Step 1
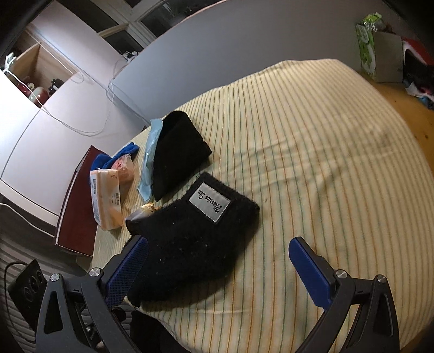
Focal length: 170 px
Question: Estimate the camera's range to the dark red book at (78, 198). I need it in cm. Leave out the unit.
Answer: 31.6

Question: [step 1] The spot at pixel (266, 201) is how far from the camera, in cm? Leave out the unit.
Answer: 14.8

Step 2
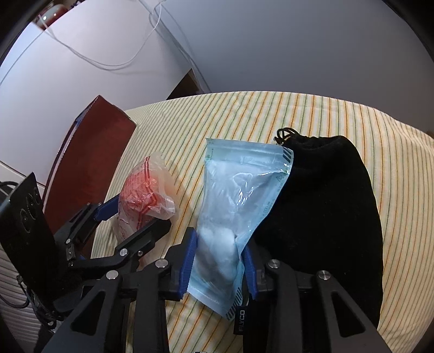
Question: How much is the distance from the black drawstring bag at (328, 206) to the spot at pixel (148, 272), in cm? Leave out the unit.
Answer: 10.3

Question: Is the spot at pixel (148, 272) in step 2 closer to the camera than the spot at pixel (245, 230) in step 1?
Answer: Yes

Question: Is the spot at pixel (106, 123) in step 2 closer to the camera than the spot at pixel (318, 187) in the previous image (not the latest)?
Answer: No

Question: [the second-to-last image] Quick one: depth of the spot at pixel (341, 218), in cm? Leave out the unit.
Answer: 10.5

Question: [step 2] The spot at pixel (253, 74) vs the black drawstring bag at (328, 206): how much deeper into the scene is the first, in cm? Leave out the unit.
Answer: 38.4

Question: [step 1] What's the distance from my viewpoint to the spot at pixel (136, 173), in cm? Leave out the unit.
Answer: 31.4

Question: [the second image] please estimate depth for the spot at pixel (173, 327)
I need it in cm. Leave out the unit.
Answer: 11.2

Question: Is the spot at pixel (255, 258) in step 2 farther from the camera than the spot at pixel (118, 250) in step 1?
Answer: No

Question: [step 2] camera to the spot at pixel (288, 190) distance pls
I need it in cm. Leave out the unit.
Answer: 9.8

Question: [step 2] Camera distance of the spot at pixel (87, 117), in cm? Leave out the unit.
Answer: 18.1

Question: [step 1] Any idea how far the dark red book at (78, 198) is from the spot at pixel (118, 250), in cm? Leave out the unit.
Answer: 21.3

